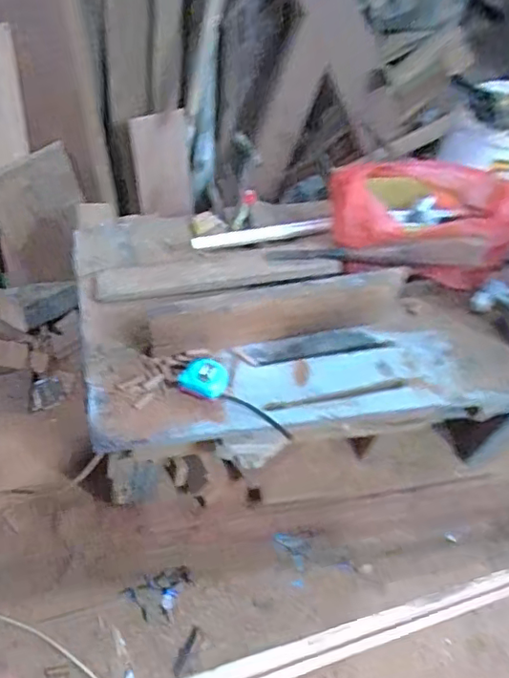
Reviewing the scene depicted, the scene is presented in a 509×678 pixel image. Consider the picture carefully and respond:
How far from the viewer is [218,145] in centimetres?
167.2

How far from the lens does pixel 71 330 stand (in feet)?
4.853

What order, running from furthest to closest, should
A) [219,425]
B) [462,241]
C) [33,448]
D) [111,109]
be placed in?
[111,109], [33,448], [462,241], [219,425]

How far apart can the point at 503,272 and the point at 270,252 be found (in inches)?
17.22

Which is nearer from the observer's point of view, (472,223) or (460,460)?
(472,223)

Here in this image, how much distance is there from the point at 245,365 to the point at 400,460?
640 millimetres

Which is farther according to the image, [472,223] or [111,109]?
[111,109]

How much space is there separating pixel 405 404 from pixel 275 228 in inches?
15.71

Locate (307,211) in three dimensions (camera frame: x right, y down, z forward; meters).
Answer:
(0.083, -0.228, 1.175)

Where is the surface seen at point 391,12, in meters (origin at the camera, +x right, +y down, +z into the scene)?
(0.307, -0.785, 1.647)

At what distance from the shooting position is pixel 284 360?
977mm

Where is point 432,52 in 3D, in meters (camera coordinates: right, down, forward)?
(0.441, -0.738, 1.775)

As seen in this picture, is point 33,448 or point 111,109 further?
point 111,109

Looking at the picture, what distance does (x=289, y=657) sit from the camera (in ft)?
1.957

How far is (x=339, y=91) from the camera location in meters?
1.564

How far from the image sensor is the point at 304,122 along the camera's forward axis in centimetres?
159.5

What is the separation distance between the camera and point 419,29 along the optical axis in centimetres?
171.4

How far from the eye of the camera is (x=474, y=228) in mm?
1047

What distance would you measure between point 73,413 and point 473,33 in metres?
1.526

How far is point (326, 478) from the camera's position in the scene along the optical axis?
1.269m

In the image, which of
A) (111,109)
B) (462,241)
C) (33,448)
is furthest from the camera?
(111,109)

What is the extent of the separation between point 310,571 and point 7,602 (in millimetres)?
715

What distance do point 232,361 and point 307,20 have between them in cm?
90.7
